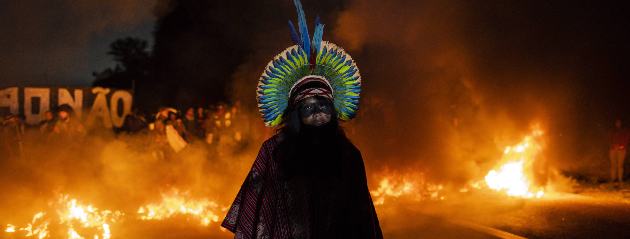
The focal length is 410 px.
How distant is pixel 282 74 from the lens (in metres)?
2.54

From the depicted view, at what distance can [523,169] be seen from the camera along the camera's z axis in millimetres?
8477

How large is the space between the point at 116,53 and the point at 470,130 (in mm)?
15463

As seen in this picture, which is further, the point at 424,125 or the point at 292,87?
the point at 424,125

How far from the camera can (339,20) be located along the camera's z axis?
308 inches

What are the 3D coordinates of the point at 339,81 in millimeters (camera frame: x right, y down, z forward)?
(158, -243, 2633)

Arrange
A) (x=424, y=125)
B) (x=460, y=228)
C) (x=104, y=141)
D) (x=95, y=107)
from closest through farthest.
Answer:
(x=460, y=228), (x=104, y=141), (x=424, y=125), (x=95, y=107)

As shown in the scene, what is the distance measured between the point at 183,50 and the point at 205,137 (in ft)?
13.4

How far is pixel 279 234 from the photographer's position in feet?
7.14

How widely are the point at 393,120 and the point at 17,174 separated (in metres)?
6.59

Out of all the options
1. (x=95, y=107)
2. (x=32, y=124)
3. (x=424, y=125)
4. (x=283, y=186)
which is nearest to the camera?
(x=283, y=186)

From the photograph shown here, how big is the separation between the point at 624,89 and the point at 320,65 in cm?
1007

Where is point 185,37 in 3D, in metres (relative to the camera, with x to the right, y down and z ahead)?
(-3.70, -2.34, 11.62)

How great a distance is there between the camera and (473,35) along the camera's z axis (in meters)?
9.34

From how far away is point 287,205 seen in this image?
7.23 ft

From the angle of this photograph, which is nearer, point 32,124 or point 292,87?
point 292,87

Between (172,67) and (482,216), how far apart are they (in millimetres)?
10524

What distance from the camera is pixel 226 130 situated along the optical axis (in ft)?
28.8

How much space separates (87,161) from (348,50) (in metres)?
4.99

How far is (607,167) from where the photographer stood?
10.2 m

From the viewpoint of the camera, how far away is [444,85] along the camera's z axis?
28.8ft

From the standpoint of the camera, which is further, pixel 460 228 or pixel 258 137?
pixel 258 137

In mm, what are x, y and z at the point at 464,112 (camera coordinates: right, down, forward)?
(3431, -154, 9336)
